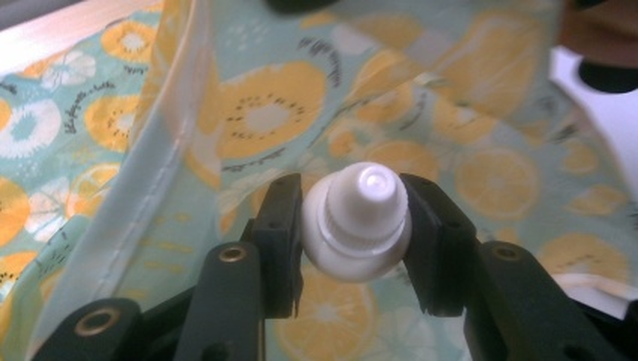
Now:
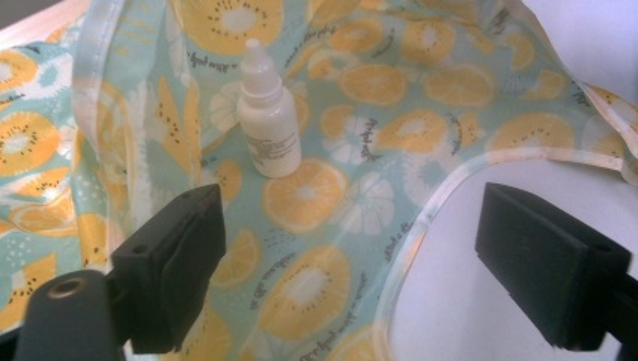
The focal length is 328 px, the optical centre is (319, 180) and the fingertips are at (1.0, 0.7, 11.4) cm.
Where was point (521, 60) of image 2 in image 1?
[575, 165]
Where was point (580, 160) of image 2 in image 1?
[631, 298]
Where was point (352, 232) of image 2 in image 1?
out of view
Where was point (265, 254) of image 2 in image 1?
out of view
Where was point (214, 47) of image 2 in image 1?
[233, 152]
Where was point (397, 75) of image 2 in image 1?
[428, 160]
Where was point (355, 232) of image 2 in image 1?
out of view
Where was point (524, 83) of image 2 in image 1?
[573, 187]
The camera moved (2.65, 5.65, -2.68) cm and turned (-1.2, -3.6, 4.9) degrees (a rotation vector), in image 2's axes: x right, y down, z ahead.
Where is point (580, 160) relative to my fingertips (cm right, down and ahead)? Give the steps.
In image 1: (631, 298)
Lens distortion: small
With the camera's turn undone = (631, 298) rotated by (1.2, 3.6, -4.9) degrees = (680, 268)
Shift in y = 268 − 160 = 108 px
Pixels from centre = 268 − 180 = 88 px
Depth = (focal length × move down − pixels from centre × move ahead) ÷ shift = (328 × 5.65 − 88 × (-2.68)) ÷ 108 = (1853.2 − (-235.84)) ÷ 108 = 2089.04 ÷ 108 = 19.3 cm
Right of the camera ≈ 15.5 cm
Down from the camera ≈ -1.2 cm
From the fingertips = (right, down, depth) − fingertips = (15.5, -1.2, 19.3) − (1.0, 0.7, 11.4) = (14.5, -1.9, 7.9) cm
Would the fingertips close on that exact spot? no
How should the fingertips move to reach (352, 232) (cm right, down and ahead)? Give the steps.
In image 1: out of view, so can't triangulate
Estimated depth ≈ 16.5 cm
Right of the camera = (x − centre x) × depth ÷ focal length = (352 − 319) × 16.5 ÷ 328 = 1.7 cm
Down from the camera = (y − centre y) × depth ÷ focal length = (232 − 180) × 16.5 ÷ 328 = 2.6 cm
From the fingertips = (right, down, depth) − fingertips = (1.7, 2.6, 16.5) − (1.0, 0.7, 11.4) = (0.7, 1.9, 5.1) cm
Would the fingertips close on that exact spot? no
